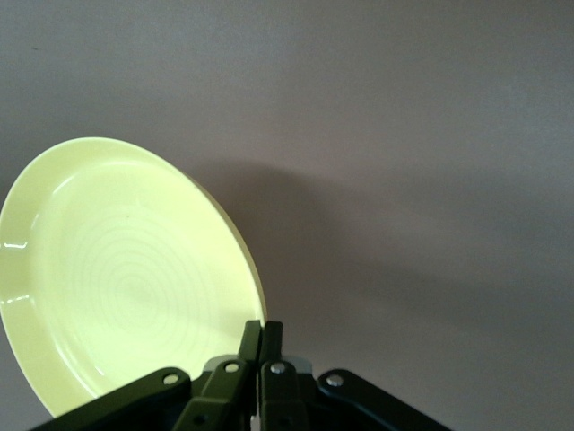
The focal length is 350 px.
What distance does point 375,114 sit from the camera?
27.6 cm

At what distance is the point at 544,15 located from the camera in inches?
9.55

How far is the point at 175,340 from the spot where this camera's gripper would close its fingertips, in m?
0.06

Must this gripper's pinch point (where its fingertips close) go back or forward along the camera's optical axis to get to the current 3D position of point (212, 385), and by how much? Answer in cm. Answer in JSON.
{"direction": "back", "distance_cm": 5.7}

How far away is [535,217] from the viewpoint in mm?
281

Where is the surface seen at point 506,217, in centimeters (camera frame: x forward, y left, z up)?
(28.4, -17.9, -0.1)

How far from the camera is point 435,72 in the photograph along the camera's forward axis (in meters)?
0.26

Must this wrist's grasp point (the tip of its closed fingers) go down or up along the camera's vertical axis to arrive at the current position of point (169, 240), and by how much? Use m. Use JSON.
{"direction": "up", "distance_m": 0.048}

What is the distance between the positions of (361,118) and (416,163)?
0.06m

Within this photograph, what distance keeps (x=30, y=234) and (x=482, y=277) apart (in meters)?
0.34

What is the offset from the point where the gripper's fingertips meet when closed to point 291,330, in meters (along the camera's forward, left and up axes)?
(0.178, -0.013, -0.053)

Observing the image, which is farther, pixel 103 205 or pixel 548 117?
pixel 548 117

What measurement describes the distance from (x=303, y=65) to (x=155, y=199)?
0.17 m

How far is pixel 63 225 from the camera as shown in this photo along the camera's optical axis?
194 mm

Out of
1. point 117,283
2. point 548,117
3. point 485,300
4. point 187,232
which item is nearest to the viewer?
point 187,232

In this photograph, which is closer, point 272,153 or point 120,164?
point 120,164

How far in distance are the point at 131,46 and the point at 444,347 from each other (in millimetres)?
386

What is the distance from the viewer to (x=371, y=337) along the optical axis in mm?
332

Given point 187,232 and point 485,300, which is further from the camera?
point 485,300

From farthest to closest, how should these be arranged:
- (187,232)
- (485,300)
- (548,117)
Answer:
(485,300) > (548,117) > (187,232)

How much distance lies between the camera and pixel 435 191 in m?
0.29

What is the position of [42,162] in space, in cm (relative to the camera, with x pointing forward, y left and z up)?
(16.7, 12.0, 2.7)

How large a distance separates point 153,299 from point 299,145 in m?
0.17

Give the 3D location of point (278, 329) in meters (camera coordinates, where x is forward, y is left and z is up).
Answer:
(0.151, 0.005, -0.049)

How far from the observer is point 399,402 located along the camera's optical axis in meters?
0.10

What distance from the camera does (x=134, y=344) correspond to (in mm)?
199

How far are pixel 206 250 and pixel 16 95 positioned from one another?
28.3 cm
